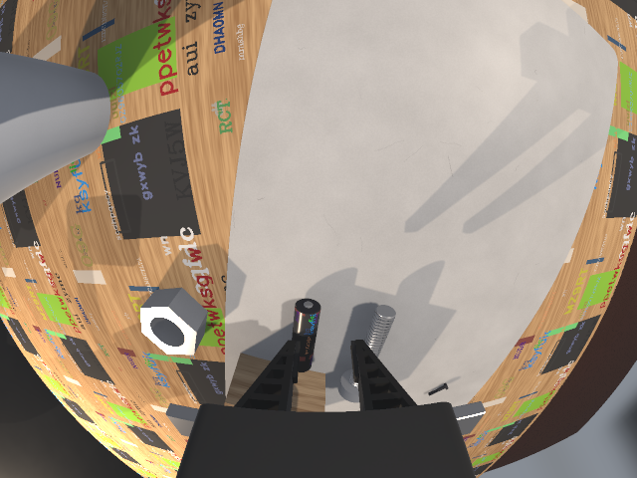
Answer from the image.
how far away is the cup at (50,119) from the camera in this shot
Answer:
0.069 metres.
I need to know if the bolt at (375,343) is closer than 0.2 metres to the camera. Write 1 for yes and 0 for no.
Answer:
1
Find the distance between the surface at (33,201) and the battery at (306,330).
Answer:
0.229 metres.
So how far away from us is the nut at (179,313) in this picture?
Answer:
0.142 metres.
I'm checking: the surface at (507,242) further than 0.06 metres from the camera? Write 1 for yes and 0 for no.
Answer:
1
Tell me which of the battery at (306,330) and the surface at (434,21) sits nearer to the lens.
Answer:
The surface at (434,21).
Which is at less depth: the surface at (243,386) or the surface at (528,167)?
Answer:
The surface at (528,167).
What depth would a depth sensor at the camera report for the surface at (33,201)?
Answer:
0.134 metres.
